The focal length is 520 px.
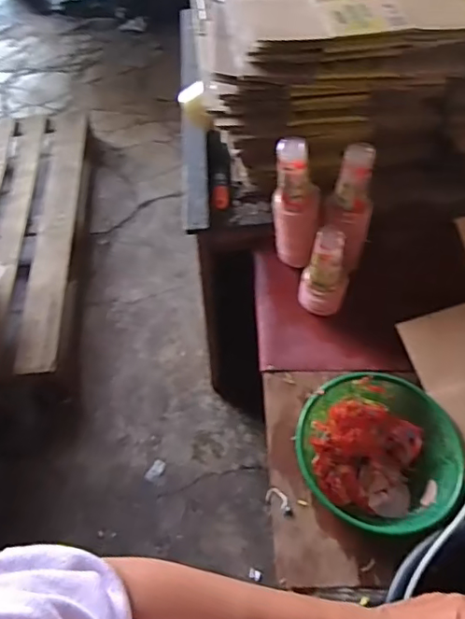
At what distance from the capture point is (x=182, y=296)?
69.21 inches

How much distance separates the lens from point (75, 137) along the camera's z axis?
1959mm

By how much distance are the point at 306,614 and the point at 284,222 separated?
588 millimetres

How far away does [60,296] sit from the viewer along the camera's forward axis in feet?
5.291

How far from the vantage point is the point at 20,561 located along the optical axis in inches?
12.73

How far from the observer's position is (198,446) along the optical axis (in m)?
1.506

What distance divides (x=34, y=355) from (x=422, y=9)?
1265 millimetres

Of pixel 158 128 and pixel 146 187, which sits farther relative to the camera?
pixel 158 128

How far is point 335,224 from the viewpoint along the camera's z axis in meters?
0.842

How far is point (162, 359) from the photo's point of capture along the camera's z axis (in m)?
1.631

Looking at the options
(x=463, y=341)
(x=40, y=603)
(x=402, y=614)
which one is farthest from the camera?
(x=463, y=341)

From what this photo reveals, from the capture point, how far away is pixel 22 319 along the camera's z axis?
1.578 metres

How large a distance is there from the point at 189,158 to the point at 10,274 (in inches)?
35.27

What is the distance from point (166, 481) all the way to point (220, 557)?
23.5cm

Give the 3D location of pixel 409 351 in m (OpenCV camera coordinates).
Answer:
(0.256, 0.059, 0.787)

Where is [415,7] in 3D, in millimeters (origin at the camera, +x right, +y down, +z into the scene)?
(282, -468, 795)

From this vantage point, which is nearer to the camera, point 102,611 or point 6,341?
point 102,611

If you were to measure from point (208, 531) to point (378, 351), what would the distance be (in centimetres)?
77.4

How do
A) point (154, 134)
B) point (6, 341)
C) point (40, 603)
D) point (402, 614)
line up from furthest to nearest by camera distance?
point (154, 134) > point (6, 341) > point (402, 614) > point (40, 603)

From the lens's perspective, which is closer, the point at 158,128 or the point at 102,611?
the point at 102,611

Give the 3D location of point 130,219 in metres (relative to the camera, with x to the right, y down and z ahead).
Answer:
(-0.395, -0.347, 1.970)

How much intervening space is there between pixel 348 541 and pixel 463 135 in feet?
2.153

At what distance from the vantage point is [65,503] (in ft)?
4.542
